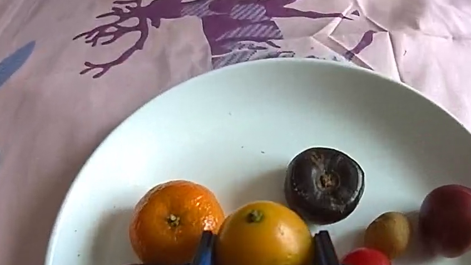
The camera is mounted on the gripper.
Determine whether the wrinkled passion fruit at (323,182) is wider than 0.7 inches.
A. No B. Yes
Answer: B.
